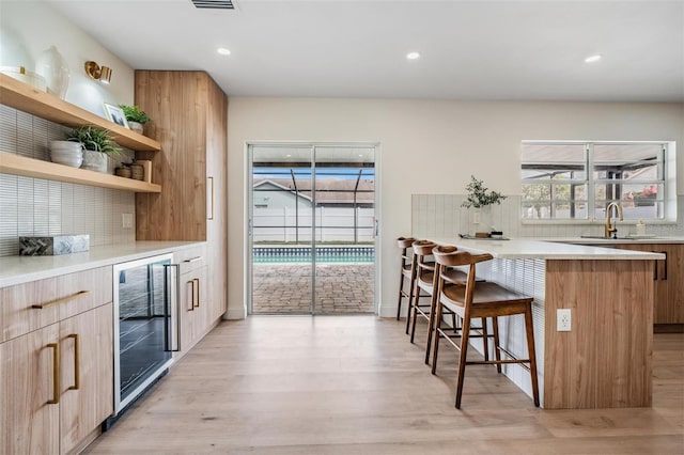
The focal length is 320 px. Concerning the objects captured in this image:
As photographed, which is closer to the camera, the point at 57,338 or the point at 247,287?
the point at 57,338

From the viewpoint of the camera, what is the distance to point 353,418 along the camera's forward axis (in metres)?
1.78

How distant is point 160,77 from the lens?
300 cm

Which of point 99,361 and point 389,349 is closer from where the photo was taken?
point 99,361

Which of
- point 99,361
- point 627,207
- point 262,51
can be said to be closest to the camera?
point 99,361

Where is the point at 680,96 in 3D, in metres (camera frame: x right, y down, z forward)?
(3.81, -1.48, 3.59)

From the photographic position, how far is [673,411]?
184cm

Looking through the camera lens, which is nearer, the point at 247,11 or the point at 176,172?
the point at 247,11

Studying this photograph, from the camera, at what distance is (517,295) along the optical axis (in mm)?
1999

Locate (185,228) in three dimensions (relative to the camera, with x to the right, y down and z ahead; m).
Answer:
(-1.47, 0.01, 3.00)

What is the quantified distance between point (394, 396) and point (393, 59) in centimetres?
265

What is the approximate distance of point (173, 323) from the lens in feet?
7.60

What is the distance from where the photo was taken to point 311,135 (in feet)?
12.0

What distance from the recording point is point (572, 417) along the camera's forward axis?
1.79 m

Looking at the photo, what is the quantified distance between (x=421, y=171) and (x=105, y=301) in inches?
125

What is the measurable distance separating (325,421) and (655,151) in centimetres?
488

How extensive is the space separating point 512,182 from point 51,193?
427 centimetres

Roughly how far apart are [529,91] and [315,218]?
2.75 meters

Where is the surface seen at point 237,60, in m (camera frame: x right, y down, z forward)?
(-0.92, -1.47, 2.81)

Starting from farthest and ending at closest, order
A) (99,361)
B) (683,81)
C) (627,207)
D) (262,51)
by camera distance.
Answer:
(627,207) → (683,81) → (262,51) → (99,361)

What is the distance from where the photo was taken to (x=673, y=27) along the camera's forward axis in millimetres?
2334

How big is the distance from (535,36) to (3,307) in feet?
11.3

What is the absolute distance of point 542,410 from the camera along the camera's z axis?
1851 mm
